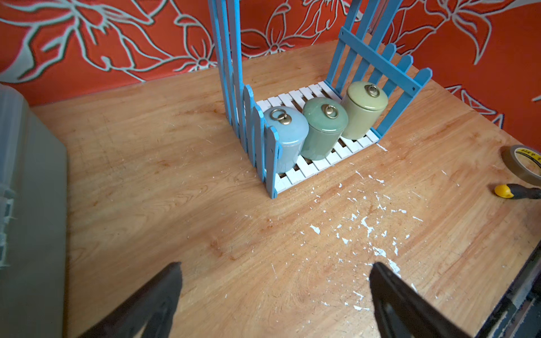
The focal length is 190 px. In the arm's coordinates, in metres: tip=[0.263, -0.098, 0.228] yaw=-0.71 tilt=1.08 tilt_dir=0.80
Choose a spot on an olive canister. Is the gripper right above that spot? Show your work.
Olive canister: pixel (325, 115)
Spot straight below the gripper: (258, 291)
Error right in the picture ≈ 0.098 m
Error up in the picture ≈ 0.224 m
Picture right, in the arm's axes = (cos(yaw), sin(yaw)) = (cos(-0.71), sin(-0.71)) = (0.758, -0.652)
Picture up, in the arm's axes = (-sin(yaw), cos(yaw)) = (0.652, 0.758)
Move = error right × picture right + error up × picture up = 0.098 × (0.758, -0.652) + 0.224 × (0.652, 0.758) = (0.220, 0.106) m
New position = tip + move = (0.263, -0.098) + (0.220, 0.106) = (0.483, 0.008) m
Length of the move = √(0.220² + 0.106²) = 0.244 m
Lined up (within 0.02 m)? 0.244 ≥ 0.02, so no
